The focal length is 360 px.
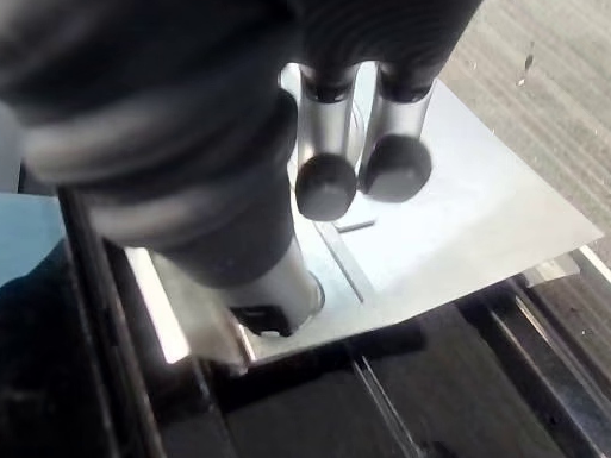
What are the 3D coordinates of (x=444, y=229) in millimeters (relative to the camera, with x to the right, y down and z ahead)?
(59, 1, 161)

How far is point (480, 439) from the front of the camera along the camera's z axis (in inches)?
5.64

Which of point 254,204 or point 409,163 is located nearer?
point 254,204

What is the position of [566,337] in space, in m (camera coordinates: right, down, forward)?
(0.121, 0.051, 0.173)

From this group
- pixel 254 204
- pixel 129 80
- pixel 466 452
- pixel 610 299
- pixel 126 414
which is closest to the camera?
pixel 129 80

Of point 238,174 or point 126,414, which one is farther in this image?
point 126,414

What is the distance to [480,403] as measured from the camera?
5.97 inches

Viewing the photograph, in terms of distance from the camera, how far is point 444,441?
141 millimetres

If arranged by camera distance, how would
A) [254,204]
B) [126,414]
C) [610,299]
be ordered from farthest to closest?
1. [610,299]
2. [126,414]
3. [254,204]

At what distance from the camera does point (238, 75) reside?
48 mm

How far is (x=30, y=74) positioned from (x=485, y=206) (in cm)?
16.9

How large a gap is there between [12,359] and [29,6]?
0.296 feet

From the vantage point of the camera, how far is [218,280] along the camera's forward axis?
0.238ft

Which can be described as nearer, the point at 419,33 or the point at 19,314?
the point at 419,33

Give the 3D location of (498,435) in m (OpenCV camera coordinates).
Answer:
(0.079, 0.085, 0.146)

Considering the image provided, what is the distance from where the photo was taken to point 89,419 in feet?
0.29

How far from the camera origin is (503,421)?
14.9 cm

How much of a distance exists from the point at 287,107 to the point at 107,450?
0.09 m

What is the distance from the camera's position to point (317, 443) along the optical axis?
0.13 m

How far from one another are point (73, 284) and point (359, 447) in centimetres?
12.2

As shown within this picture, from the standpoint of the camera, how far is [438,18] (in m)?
0.06

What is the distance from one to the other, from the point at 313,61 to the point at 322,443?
5.02 inches

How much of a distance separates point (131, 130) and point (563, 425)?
191mm
